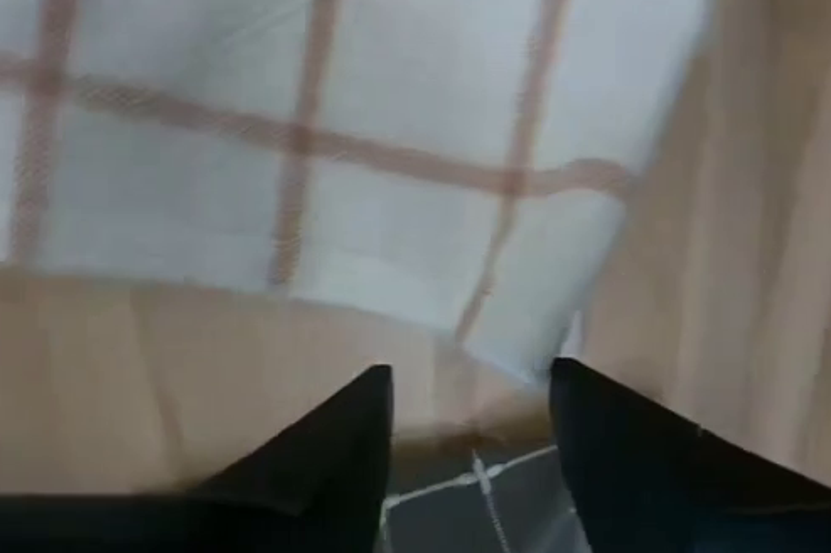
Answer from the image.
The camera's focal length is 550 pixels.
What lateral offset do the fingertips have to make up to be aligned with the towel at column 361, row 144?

Left 1.2 inches

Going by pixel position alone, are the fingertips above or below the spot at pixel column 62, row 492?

Above

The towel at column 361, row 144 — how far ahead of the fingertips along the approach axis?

Around 2.5 inches

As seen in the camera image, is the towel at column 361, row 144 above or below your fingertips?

Above

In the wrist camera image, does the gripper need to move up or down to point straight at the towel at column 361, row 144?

Up

